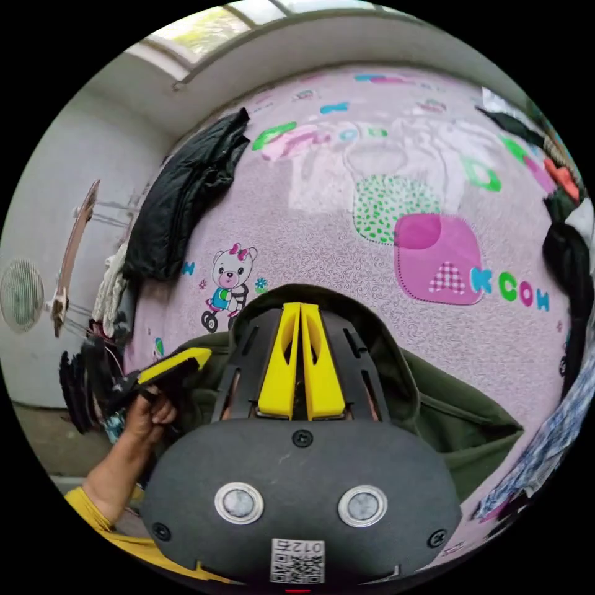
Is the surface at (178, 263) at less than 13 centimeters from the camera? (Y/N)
N

